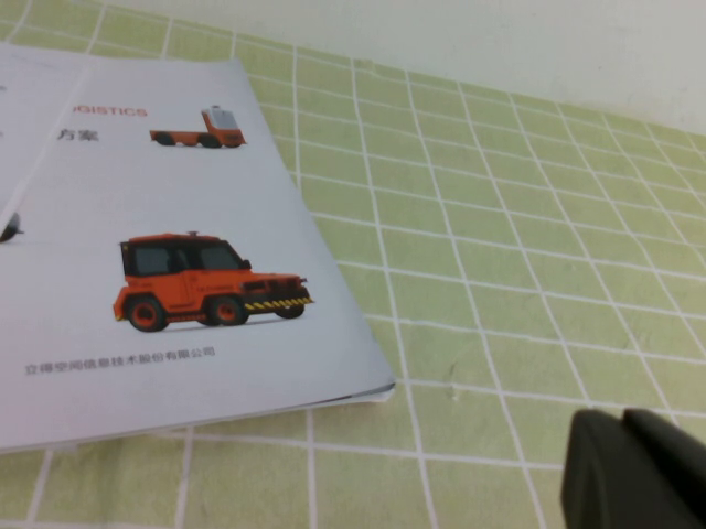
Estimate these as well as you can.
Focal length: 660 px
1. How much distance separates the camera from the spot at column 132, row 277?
28cm, roughly.
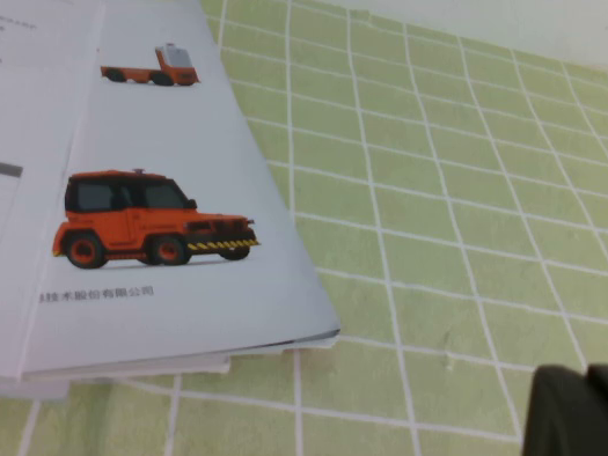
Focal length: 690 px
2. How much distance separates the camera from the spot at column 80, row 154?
31cm, roughly.
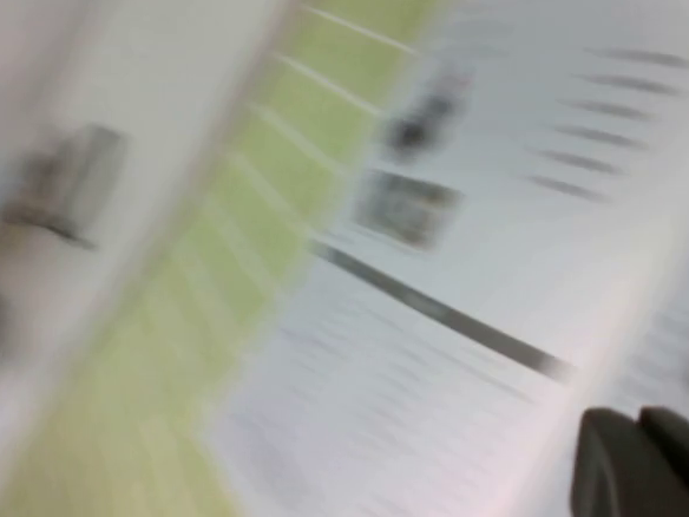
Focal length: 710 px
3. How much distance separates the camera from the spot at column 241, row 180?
47cm, roughly.
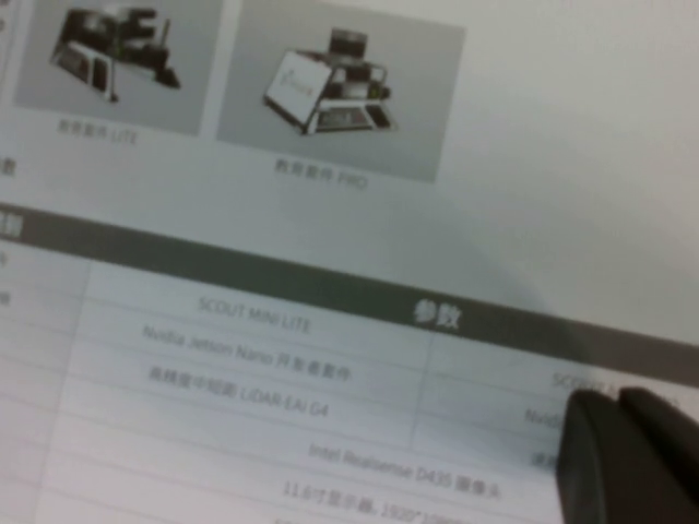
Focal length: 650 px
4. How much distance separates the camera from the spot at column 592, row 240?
11cm, roughly.
